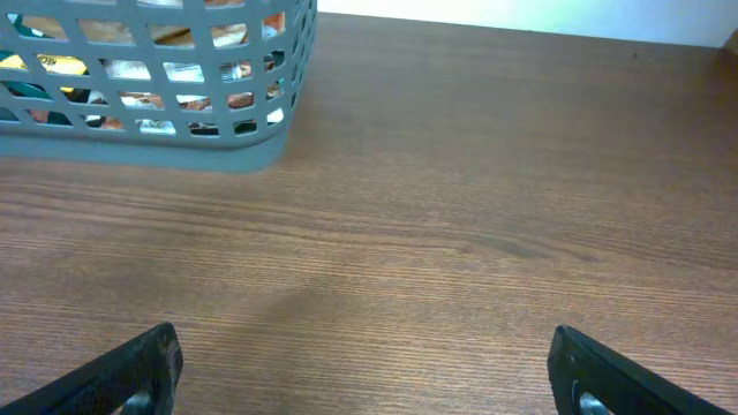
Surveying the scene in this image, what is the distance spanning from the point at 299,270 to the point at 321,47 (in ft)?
1.076

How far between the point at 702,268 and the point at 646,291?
61 mm

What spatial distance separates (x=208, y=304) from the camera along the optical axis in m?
0.233

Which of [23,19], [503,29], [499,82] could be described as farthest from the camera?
[503,29]

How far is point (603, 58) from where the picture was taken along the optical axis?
1.696ft

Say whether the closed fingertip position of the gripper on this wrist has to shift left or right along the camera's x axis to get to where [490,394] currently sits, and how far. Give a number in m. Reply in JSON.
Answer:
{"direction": "right", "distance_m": 0.071}

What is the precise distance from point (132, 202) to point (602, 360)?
1.014 feet

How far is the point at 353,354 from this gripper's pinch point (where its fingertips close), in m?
0.135

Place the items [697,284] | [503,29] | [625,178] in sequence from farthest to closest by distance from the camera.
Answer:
[503,29] > [625,178] > [697,284]

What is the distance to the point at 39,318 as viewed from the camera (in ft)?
0.720

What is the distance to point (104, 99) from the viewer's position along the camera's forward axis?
0.856ft

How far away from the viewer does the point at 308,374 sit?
0.210 m

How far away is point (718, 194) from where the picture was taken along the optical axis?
341 mm

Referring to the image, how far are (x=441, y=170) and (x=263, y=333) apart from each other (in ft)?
0.661

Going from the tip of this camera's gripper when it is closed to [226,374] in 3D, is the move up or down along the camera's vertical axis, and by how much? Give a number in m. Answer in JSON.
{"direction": "down", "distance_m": 0.058}

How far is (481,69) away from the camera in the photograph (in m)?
0.466

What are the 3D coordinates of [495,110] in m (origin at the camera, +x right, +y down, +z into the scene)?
(0.141, -0.105, 0.407)

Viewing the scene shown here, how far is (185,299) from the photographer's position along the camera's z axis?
0.769 feet

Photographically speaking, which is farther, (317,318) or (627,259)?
(627,259)

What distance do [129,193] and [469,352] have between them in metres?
0.273

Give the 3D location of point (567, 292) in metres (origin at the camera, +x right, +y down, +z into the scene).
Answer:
(0.140, 0.060, 0.258)

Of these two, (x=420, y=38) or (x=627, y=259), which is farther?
(x=420, y=38)

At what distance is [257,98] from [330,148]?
0.100m

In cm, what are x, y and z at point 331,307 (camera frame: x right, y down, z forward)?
(-2.2, 6.4, 23.8)

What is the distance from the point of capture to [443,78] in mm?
444

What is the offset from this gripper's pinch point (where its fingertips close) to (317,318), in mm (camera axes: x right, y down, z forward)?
(-30, 35, 137)

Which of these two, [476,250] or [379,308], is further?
[476,250]
